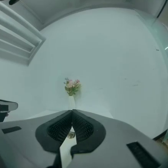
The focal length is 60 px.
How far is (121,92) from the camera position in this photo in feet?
1.838

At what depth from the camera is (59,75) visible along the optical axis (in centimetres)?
68.5

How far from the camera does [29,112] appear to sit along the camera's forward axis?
2.555 ft

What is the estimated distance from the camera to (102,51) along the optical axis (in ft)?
1.987

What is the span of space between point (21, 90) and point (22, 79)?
0.669 ft

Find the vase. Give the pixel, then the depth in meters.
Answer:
(71,101), 0.517 meters

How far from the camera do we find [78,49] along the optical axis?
65.4 cm

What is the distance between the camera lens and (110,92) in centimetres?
57.9

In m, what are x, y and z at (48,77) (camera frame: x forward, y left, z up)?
(0.717, 0.504, 0.082)

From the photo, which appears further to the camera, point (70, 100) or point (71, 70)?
point (71, 70)

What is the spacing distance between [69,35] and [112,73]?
0.782 metres

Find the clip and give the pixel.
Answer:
(70, 134)

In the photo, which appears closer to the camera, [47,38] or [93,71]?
[93,71]

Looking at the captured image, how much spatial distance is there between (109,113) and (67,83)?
0.505 m

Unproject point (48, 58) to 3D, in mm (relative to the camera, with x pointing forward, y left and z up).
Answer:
(731, 525, 385)

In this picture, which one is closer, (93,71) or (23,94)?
(93,71)

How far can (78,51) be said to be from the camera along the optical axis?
2.138ft

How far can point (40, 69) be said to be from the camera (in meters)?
0.753

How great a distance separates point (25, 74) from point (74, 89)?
1.131 m
